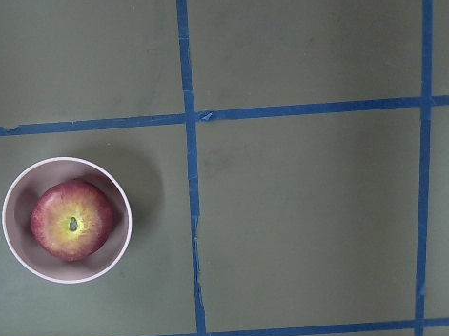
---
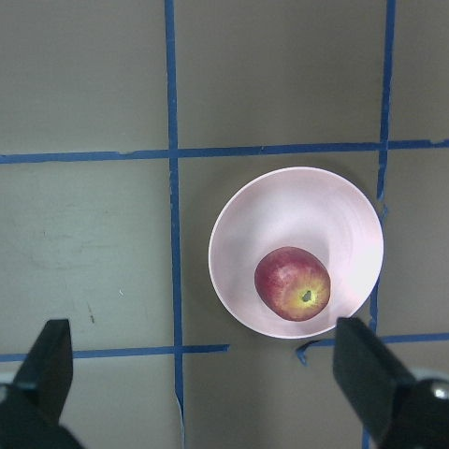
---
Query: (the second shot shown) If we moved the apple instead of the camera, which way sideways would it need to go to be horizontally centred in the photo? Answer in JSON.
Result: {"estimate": "left"}
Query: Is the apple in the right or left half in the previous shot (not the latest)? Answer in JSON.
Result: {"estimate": "left"}
